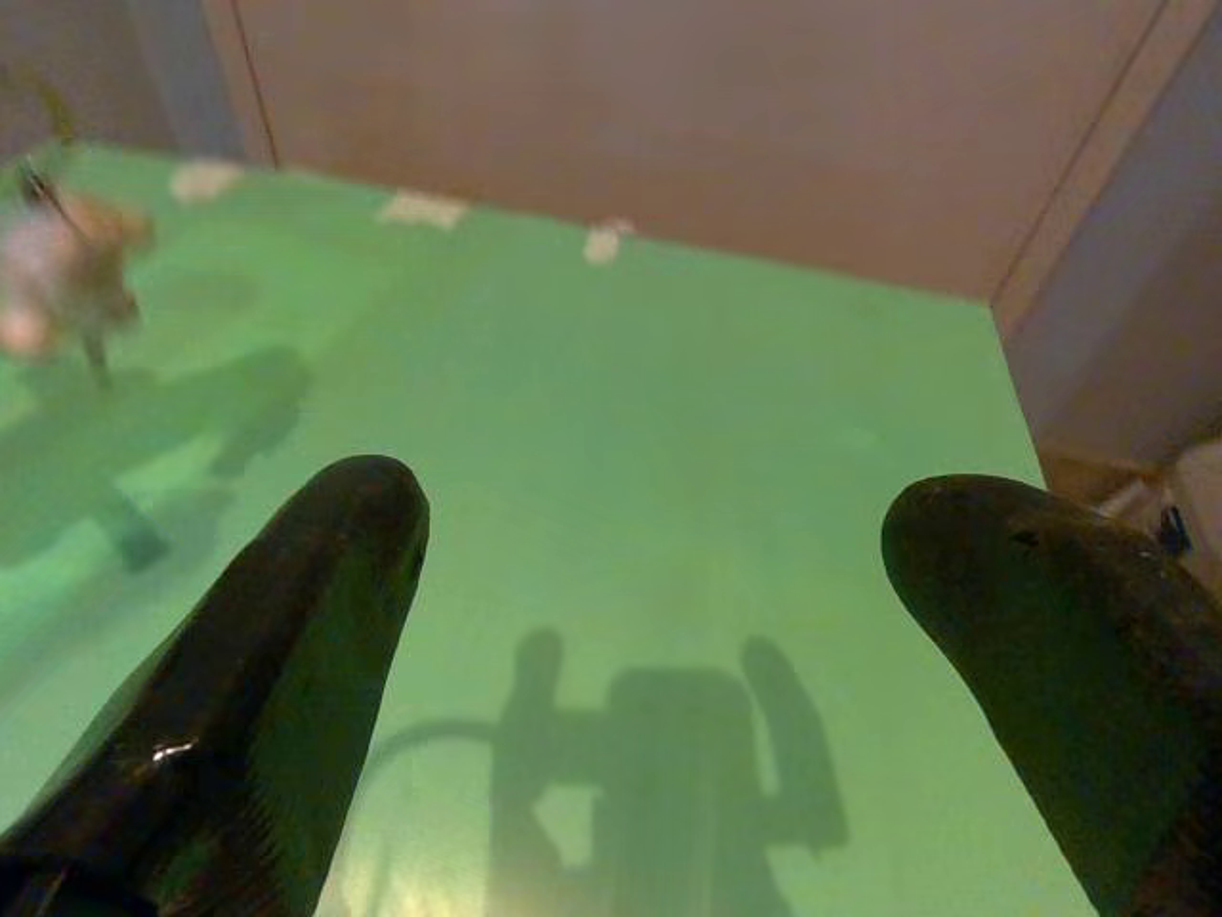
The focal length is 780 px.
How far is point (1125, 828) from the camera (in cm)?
6.7
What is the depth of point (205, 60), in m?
0.888
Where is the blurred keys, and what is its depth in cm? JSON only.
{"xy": [58, 289], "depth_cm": 24.6}
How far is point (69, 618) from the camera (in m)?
0.262
